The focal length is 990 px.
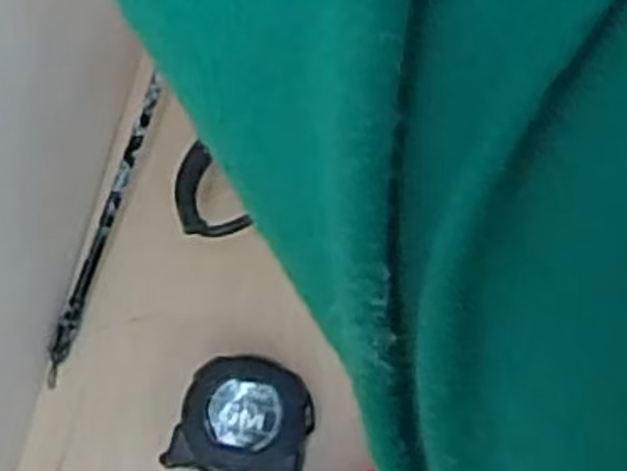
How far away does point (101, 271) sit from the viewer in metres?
0.581

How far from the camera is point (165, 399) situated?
1.845 ft

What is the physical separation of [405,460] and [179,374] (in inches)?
18.89

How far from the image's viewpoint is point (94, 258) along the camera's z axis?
0.580 m

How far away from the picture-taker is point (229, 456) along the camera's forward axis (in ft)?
1.690

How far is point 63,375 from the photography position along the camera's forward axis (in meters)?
0.558

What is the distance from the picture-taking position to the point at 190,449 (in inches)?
20.27

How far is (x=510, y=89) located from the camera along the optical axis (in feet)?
0.249

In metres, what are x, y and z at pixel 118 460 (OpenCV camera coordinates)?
(-0.102, 0.120, 0.547)

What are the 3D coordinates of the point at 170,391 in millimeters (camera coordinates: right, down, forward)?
(-78, 86, 565)

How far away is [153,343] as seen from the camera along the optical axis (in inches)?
22.66

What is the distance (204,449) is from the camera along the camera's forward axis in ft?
1.692

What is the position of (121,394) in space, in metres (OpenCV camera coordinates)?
(-0.103, 0.087, 0.560)
